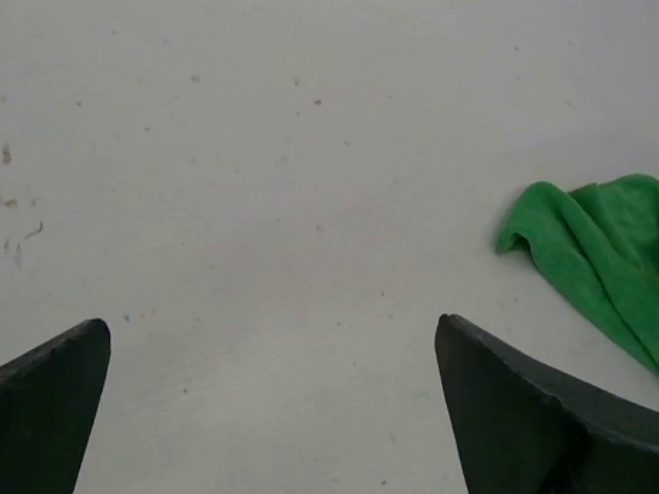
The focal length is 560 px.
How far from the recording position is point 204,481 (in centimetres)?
34.5

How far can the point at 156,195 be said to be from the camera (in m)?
0.41

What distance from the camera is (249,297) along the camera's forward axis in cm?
40.2

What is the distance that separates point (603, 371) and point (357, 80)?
0.33 metres

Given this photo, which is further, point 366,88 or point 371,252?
point 366,88

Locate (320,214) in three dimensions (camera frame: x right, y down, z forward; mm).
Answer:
(-8, -26, 446)

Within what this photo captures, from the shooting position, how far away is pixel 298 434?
372 millimetres

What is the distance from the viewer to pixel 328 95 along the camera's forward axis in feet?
1.64

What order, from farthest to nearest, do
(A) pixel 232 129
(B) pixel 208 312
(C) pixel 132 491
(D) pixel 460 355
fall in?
(A) pixel 232 129, (B) pixel 208 312, (C) pixel 132 491, (D) pixel 460 355

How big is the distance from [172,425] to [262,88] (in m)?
0.29

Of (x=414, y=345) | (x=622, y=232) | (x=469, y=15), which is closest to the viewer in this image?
(x=414, y=345)

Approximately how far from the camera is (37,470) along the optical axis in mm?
104

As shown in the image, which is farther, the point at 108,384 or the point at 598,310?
the point at 598,310

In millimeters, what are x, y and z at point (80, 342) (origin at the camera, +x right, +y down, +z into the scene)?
(-57, 22, 126)

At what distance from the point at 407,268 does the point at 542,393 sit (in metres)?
0.35

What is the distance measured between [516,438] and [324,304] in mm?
319

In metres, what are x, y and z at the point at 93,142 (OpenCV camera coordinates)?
(-0.181, -0.081, 0.419)

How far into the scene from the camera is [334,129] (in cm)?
48.5

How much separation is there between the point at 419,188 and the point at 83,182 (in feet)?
0.89

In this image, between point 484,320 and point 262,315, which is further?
point 484,320

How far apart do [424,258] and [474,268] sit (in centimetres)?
4.4

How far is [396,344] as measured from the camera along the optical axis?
0.42m

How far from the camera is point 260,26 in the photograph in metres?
0.51
